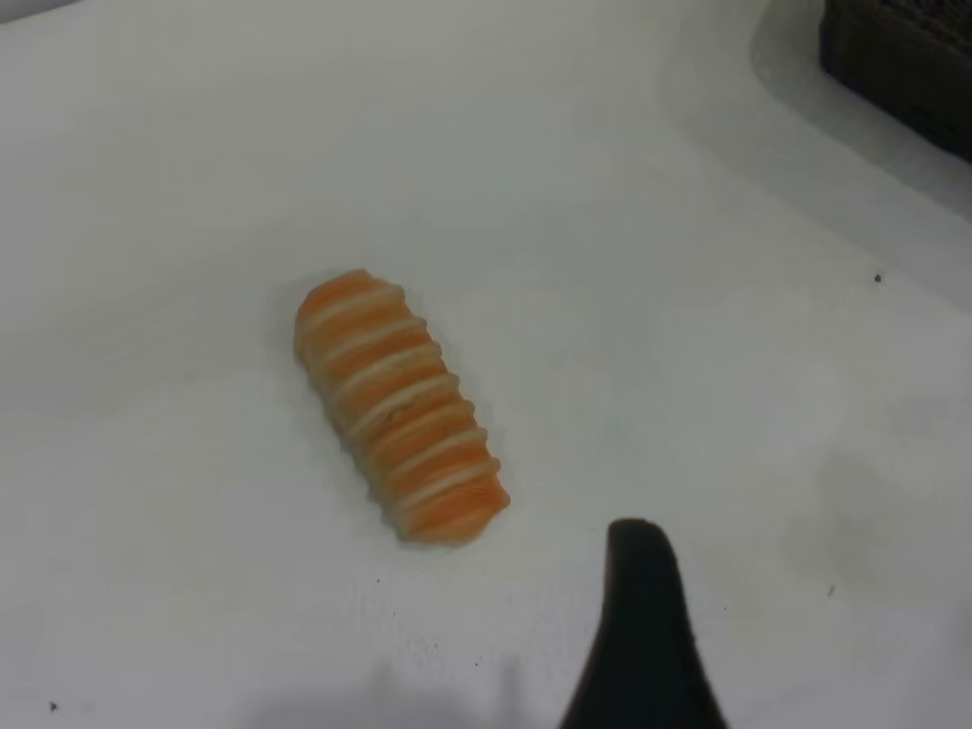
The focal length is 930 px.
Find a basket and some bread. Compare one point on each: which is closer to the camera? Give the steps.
Basket: at (904, 61), depth ≈ 53.5 cm
Bread: at (397, 406), depth ≈ 43.9 cm
Comparison: 43.9 < 53.5
Closer to the camera: bread
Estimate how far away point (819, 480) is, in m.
0.493
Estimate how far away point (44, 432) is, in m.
0.459
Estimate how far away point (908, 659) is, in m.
0.467
